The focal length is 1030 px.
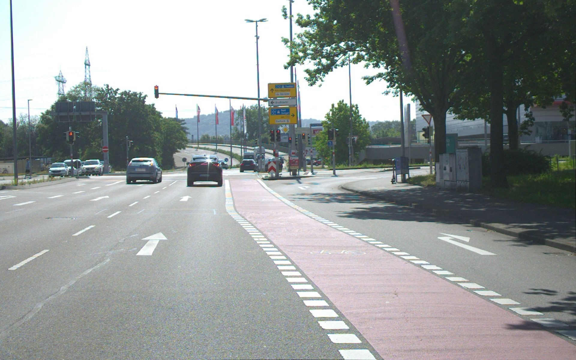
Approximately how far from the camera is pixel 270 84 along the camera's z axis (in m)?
69.9

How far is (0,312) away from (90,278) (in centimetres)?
272

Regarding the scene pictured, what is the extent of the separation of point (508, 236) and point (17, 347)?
13633 mm

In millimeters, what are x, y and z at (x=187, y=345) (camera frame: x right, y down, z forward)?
(-805, 1370, 8387)

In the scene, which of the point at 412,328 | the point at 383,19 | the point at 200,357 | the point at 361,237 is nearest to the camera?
the point at 200,357

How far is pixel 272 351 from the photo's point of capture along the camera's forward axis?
321 inches

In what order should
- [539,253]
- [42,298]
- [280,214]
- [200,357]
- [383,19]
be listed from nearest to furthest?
1. [200,357]
2. [42,298]
3. [539,253]
4. [280,214]
5. [383,19]

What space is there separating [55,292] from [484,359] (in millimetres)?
5538

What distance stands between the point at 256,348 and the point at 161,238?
35.8 ft

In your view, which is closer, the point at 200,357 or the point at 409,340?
the point at 200,357

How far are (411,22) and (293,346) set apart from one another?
2730 centimetres

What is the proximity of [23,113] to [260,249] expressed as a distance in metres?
36.2

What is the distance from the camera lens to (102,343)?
27.7 ft

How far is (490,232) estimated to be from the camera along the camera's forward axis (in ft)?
69.9

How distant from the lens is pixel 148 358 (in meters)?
7.89

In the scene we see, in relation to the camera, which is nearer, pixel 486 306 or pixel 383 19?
pixel 486 306

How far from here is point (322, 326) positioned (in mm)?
9372

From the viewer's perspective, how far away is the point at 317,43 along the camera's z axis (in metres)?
48.5

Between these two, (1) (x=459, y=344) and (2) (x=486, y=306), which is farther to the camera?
(2) (x=486, y=306)

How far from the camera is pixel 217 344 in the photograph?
8.42 metres

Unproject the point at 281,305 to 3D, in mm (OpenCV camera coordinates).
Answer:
(-48, 1325, 10646)

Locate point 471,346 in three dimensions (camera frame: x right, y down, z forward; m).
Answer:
(1.51, 1.39, 8.41)

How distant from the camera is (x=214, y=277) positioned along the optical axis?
517 inches
